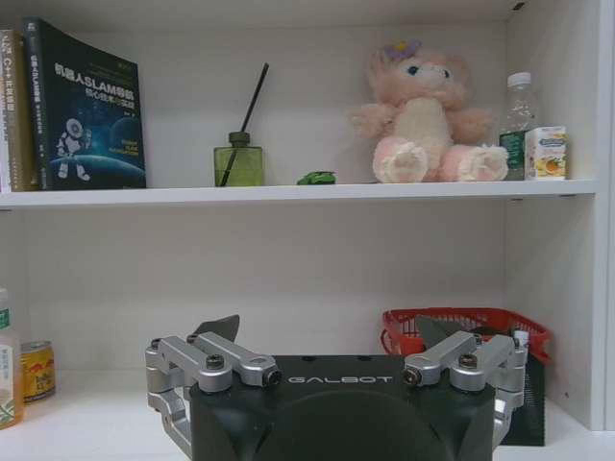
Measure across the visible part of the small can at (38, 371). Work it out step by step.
True span ~ 9.6 cm
Opposite edges: (36, 341), (40, 398)
Apparent span = sqrt((40 - 36)**2 + (398 - 341)**2) = 57 px
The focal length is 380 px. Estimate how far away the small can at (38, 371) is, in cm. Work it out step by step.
Distance from the camera = focal length * true span / apparent span = 380 * 9.6 / 57 = 64.0 cm
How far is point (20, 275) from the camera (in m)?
0.734
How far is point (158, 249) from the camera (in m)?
0.745
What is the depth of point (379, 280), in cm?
74.2
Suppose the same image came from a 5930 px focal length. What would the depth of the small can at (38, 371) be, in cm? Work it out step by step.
Distance from the camera = focal length * true span / apparent span = 5930 * 9.6 / 57 = 998.7 cm
